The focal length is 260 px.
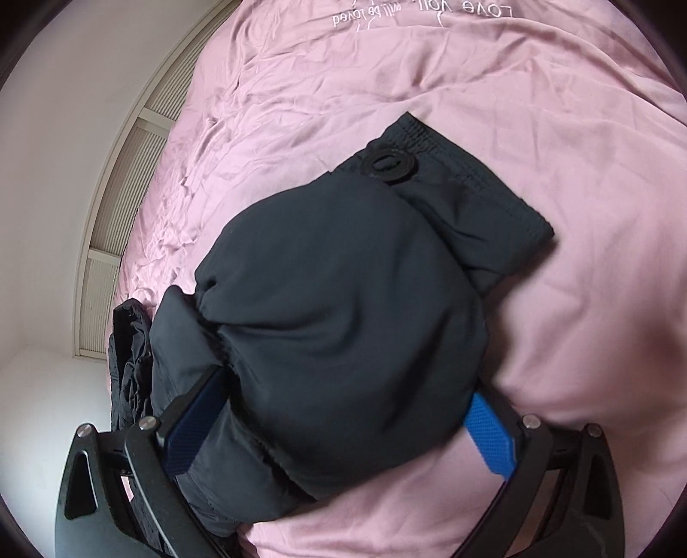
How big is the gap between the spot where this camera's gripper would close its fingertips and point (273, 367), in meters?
0.046

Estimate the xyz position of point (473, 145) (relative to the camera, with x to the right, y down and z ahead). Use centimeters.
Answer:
(6.5, -7.0, 10.4)

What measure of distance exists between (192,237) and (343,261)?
0.319 m

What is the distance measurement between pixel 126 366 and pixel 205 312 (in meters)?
0.349

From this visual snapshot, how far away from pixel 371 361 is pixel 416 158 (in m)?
0.100

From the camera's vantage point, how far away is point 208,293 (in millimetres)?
117

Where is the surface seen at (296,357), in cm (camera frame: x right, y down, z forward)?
(-1.5, 2.4, 8.9)

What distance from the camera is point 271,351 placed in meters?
0.093

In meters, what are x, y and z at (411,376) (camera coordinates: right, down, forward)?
(0.022, 0.028, 0.078)

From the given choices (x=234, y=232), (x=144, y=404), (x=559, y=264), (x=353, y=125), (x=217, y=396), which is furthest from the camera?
(x=144, y=404)

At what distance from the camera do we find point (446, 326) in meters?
0.076

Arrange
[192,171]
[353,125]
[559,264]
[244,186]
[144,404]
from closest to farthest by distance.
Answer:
[559,264] → [353,125] → [244,186] → [144,404] → [192,171]

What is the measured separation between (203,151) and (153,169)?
2.948 feet

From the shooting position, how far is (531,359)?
7.2 centimetres

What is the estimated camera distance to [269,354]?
0.306 ft

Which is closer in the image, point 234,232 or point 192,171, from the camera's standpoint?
point 234,232

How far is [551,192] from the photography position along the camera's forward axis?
0.076m

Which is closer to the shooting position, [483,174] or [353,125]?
[483,174]

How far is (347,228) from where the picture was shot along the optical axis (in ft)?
0.304

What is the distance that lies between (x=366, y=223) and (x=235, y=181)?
0.720ft

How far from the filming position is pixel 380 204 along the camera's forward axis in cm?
9.4

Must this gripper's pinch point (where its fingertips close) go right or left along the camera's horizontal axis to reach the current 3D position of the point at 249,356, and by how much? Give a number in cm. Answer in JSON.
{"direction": "left", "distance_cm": 3.7}

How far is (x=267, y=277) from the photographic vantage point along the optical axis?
0.328ft

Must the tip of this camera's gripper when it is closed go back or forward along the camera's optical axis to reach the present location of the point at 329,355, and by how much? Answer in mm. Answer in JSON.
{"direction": "back", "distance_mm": 44}

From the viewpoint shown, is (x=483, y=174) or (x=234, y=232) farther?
(x=234, y=232)

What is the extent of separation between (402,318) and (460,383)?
0.031 meters

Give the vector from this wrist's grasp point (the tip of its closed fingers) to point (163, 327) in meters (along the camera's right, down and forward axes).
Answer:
(-0.113, -0.011, 0.009)
